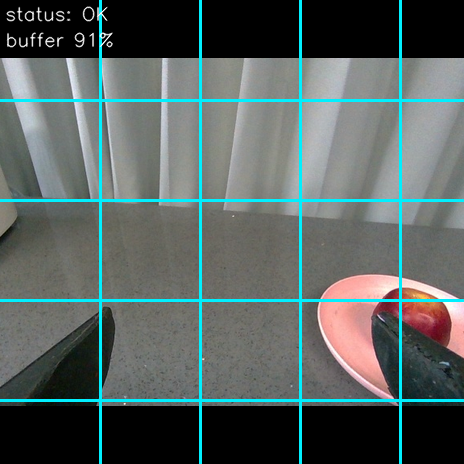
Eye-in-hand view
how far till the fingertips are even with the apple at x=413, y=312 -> Depth-wise, along the approach, the apple at x=413, y=312 lies in front of the fingers by 7.8 inches.
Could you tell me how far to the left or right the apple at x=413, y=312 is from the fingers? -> To line the gripper up with the apple at x=413, y=312, it needs to move 8.6 inches to the right.
